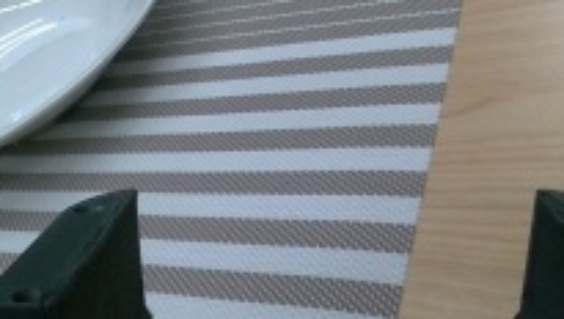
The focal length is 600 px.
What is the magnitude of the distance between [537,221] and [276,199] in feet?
0.449

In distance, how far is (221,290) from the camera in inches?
8.08

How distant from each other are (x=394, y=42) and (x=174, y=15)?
14.6cm

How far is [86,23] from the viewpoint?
36.5cm

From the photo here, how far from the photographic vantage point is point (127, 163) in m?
0.271

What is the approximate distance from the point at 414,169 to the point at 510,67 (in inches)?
2.27

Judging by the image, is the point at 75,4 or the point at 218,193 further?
the point at 75,4

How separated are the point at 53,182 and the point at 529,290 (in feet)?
0.779

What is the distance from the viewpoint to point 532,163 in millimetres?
194

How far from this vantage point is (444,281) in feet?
0.581

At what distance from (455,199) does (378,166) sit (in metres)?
0.033

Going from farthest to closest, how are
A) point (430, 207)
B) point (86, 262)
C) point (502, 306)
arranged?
point (430, 207) → point (502, 306) → point (86, 262)

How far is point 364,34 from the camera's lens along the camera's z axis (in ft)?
0.899

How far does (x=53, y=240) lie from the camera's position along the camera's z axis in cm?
8.2

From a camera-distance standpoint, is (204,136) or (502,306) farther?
(204,136)

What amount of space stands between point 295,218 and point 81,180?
116mm

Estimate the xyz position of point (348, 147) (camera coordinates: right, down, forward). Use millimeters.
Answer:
(25, -4, 230)

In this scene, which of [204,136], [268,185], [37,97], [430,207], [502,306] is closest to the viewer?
[502,306]

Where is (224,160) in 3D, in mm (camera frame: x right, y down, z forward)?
(-24, 1, 249)

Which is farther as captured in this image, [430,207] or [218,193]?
[218,193]

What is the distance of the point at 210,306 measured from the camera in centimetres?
20.2

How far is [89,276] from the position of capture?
0.077m

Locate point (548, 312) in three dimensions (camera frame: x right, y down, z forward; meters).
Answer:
(0.042, 0.024, 0.091)
